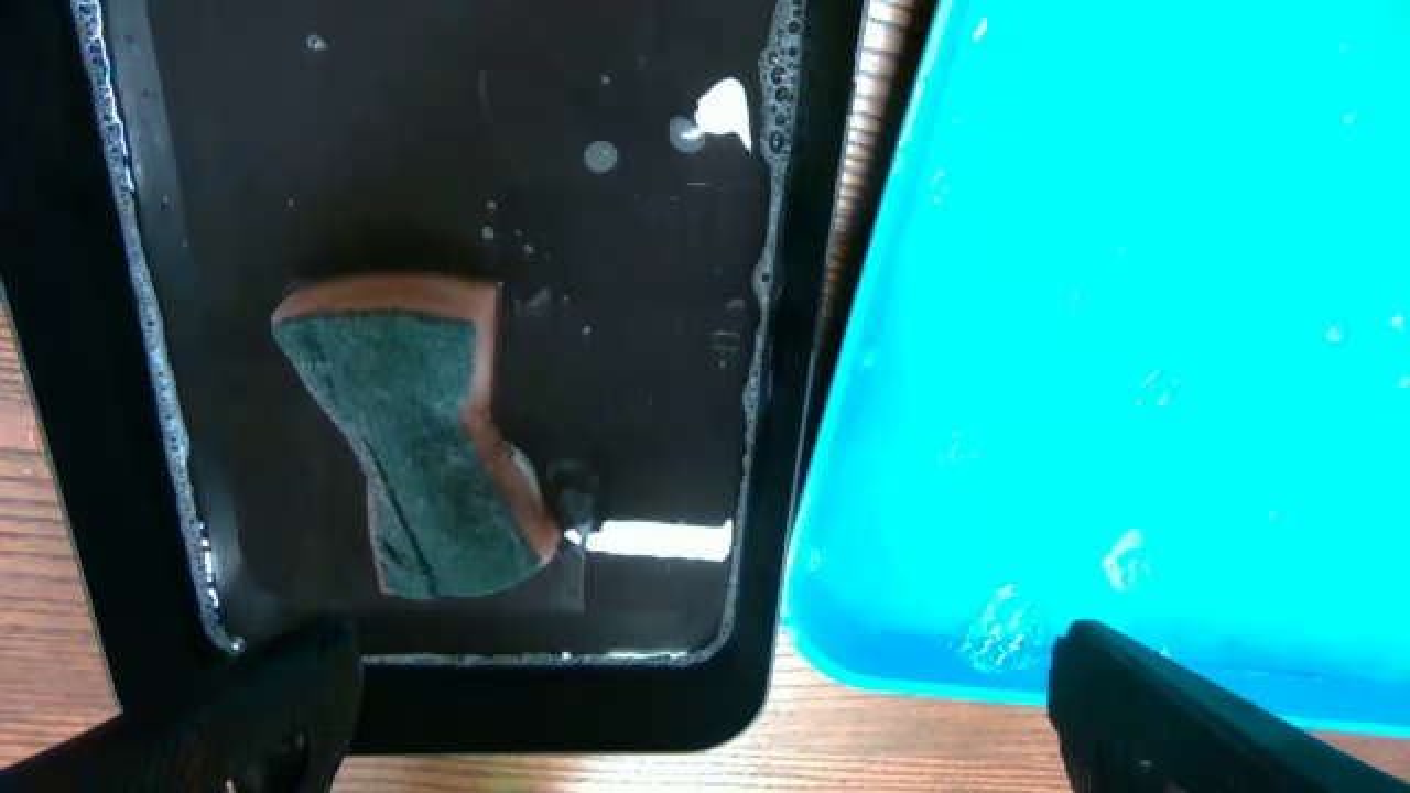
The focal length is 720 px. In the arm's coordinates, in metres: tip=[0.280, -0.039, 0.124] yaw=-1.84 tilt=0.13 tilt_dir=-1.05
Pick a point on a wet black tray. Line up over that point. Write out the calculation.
Wet black tray: at (437, 708)
Going straight down, the gripper lands at: (665, 358)
Gap right in the image: about -0.078 m
Gap up in the image: about -0.117 m
Image right, in the arm's axes = (cos(yaw), sin(yaw)) = (cos(-1.84), sin(-1.84)) = (-0.266, -0.964)
Image up, in the arm's axes = (-sin(yaw), cos(yaw)) = (0.964, -0.266)
Move = gap right * image right + gap up * image up = -0.078 * (-0.266, -0.964) + (-0.117) * (0.964, -0.266) = (-0.092, 0.106) m
Goal = tip + move = (0.280, -0.039) + (-0.092, 0.106) = (0.188, 0.067) m
Length of the move = sqrt((-0.092)^2 + 0.106^2) = 0.140 m
Lined up already (within 0.02 m)? 0.140 >= 0.02, so no
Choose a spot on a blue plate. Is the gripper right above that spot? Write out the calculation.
Blue plate: at (1113, 452)
Going straight down, the gripper lands at: (665, 358)
Gap right in the image: about 0.157 m
Gap up in the image: about -0.040 m
Image right, in the arm's axes = (cos(yaw), sin(yaw)) = (cos(-1.84), sin(-1.84)) = (-0.266, -0.964)
Image up, in the arm's axes = (-sin(yaw), cos(yaw)) = (0.964, -0.266)
Move = gap right * image right + gap up * image up = 0.157 * (-0.266, -0.964) + (-0.040) * (0.964, -0.266) = (-0.080, -0.141) m
Goal = tip + move = (0.280, -0.039) + (-0.080, -0.141) = (0.200, -0.180) m
Length of the move = sqrt((-0.080)^2 + (-0.141)^2) = 0.162 m
Lined up (within 0.02 m)? 0.162 >= 0.02, so no
